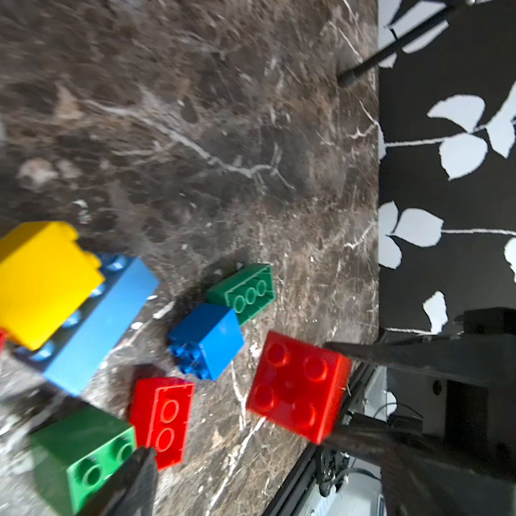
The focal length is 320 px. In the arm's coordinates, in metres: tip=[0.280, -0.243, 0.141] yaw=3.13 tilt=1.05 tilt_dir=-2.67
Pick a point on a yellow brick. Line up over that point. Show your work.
Yellow brick: pixel (31, 278)
Spot straight below the gripper: (89, 388)
Gap right in the picture: about -0.022 m
Gap up in the picture: about 0.049 m
Picture right, in the arm's axes = (cos(yaw), sin(yaw)) = (cos(3.13), sin(3.13)) = (-1.000, 0.012)
Picture up, in the arm's axes = (-sin(yaw), cos(yaw)) = (-0.012, -1.000)
Move = gap right * picture right + gap up * picture up = -0.022 * (-1.000, 0.012) + 0.049 * (-0.012, -1.000) = (0.021, -0.049) m
Target = tip + move = (0.280, -0.243) + (0.021, -0.049) = (0.301, -0.292) m
Length of the move = sqrt(0.021^2 + (-0.049)^2) = 0.053 m
Already lined up (within 0.02 m)? 0.053 >= 0.02, so no
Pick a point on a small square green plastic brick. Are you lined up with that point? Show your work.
Small square green plastic brick: pixel (83, 447)
Spot straight below the gripper: (89, 388)
Gap right in the picture: about -0.003 m
Gap up in the picture: about -0.026 m
Picture right, in the arm's axes = (cos(yaw), sin(yaw)) = (cos(3.13), sin(3.13)) = (-1.000, 0.012)
Picture up, in the arm's axes = (-sin(yaw), cos(yaw)) = (-0.012, -1.000)
Move = gap right * picture right + gap up * picture up = -0.003 * (-1.000, 0.012) + (-0.026) * (-0.012, -1.000) = (0.003, 0.026) m
Target = tip + move = (0.280, -0.243) + (0.003, 0.026) = (0.283, -0.217) m
Length of the move = sqrt(0.003^2 + 0.026^2) = 0.026 m
Lined up (within 0.02 m)? 0.026 >= 0.02, so no
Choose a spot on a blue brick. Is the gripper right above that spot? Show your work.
Blue brick: pixel (207, 340)
Spot straight below the gripper: (89, 388)
Gap right in the picture: about 0.077 m
Gap up in the picture: about 0.006 m
Picture right, in the arm's axes = (cos(yaw), sin(yaw)) = (cos(3.13), sin(3.13)) = (-1.000, 0.012)
Picture up, in the arm's axes = (-sin(yaw), cos(yaw)) = (-0.012, -1.000)
Move = gap right * picture right + gap up * picture up = 0.077 * (-1.000, 0.012) + 0.006 * (-0.012, -1.000) = (-0.077, -0.005) m
Target = tip + move = (0.280, -0.243) + (-0.077, -0.005) = (0.203, -0.248) m
Length of the move = sqrt((-0.077)^2 + (-0.005)^2) = 0.077 m
Lined up (within 0.02 m)? 0.077 >= 0.02, so no
